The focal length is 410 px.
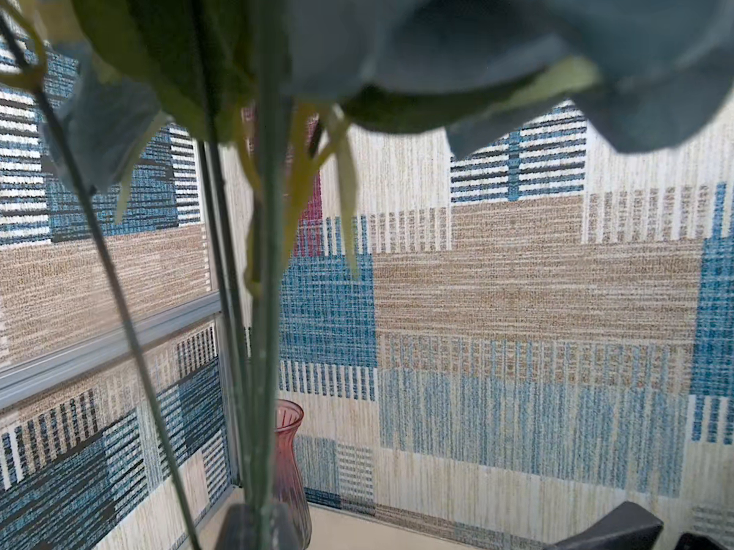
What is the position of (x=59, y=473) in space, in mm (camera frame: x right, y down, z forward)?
(-387, 238, 434)

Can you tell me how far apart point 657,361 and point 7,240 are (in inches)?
32.50

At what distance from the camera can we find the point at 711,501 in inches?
26.90

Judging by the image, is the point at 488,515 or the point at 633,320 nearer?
the point at 633,320

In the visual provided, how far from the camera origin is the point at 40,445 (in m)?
0.408

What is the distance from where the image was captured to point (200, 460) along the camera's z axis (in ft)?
2.362

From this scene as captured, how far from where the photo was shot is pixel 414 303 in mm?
719

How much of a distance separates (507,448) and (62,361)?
665 mm

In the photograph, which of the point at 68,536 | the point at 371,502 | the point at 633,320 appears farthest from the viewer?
the point at 371,502

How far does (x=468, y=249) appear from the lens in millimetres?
687

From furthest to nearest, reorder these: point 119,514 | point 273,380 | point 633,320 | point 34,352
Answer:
point 633,320, point 119,514, point 34,352, point 273,380

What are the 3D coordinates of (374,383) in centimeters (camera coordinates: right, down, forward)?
(0.5, 18.2, 75.8)

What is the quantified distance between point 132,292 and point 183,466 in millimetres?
322

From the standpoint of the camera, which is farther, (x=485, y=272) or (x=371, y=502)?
(x=371, y=502)

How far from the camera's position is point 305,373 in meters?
0.786

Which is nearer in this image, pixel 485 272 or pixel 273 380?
pixel 273 380

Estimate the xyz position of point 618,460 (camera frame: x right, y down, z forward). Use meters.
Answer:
(0.340, 0.251, 0.697)

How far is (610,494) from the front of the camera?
708 mm

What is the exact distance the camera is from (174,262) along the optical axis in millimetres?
649

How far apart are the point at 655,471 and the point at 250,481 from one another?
0.765 m

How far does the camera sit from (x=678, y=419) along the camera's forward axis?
0.673 m

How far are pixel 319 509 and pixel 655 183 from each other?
26.61 inches

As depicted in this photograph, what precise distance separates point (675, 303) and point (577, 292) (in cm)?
10.2
